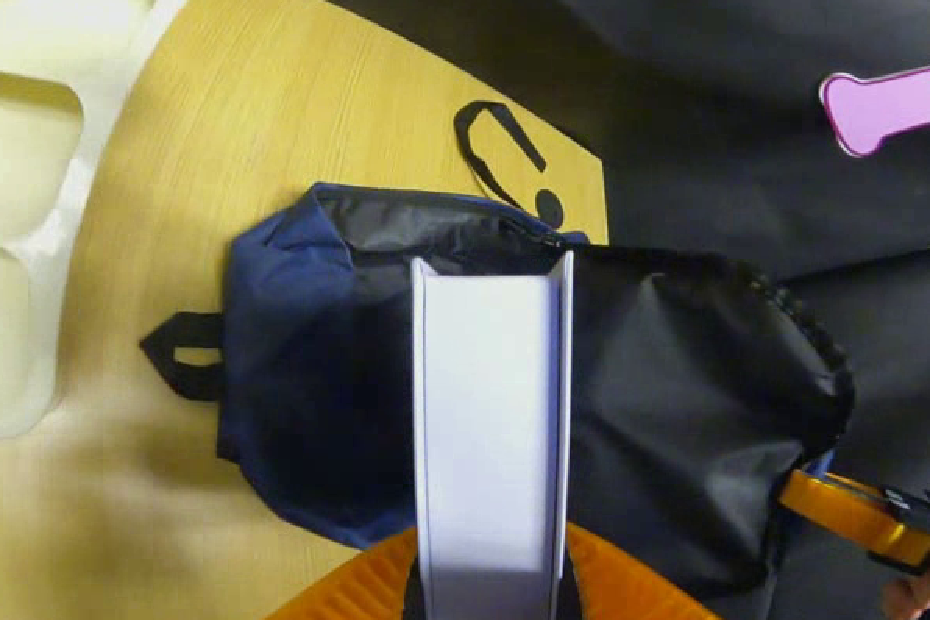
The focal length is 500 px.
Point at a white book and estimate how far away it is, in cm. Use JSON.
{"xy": [492, 319], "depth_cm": 11.0}
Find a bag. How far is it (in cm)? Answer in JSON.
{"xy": [311, 355], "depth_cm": 33.5}
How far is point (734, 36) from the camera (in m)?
0.370
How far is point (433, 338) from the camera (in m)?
0.109
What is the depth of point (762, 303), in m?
0.246
